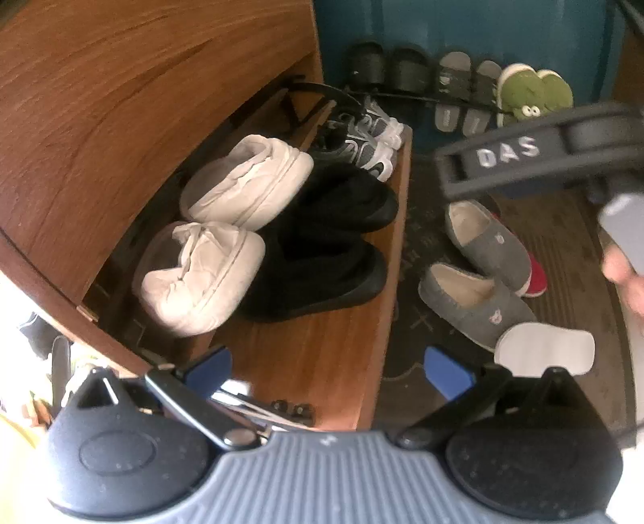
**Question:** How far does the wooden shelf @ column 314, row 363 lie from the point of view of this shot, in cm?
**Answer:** 31.2 cm

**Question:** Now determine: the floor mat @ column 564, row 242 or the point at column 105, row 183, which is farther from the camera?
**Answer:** the floor mat @ column 564, row 242

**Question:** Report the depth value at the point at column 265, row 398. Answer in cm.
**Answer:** 31.5 cm

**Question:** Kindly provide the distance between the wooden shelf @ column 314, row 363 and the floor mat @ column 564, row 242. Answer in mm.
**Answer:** 727 mm

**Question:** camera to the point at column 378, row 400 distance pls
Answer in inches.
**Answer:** 18.4 in

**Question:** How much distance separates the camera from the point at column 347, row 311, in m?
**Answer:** 0.333 m

